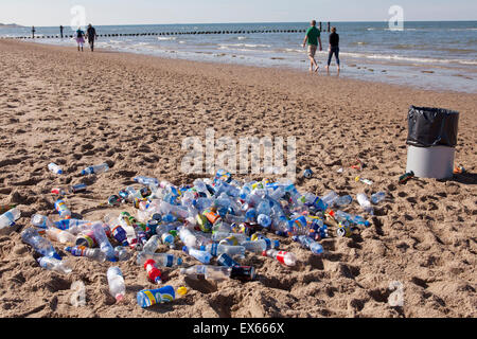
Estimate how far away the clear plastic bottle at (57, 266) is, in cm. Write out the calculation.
Edges: (37, 260), (71, 268)
Actual span ≈ 24.4 cm
Span in pixels = √((71 - 37)² + (268 - 260)²) = 35 px
Focal length ≈ 430 px
Depth = focal length × actual span / span in pixels = 430 × 24.4 / 35 = 299.8 cm
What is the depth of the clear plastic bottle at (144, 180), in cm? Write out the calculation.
Edges: (133, 179), (158, 182)
Actual span ≈ 28.5 cm
Span in pixels = √((158 - 133)² + (182 - 179)²) = 25 px
Depth = focal length × actual span / span in pixels = 430 × 28.5 / 25 = 490.2 cm
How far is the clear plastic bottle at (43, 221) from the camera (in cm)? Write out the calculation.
Edges: (30, 218), (53, 224)
Actual span ≈ 19.4 cm
Span in pixels = √((53 - 30)² + (224 - 218)²) = 24 px
Depth = focal length × actual span / span in pixels = 430 × 19.4 / 24 = 347.6 cm
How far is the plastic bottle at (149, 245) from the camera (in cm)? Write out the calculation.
Edges: (158, 236), (144, 253)
Actual span ≈ 17.0 cm
Span in pixels = √((158 - 144)² + (253 - 236)²) = 22 px
Depth = focal length × actual span / span in pixels = 430 × 17.0 / 22 = 332.3 cm
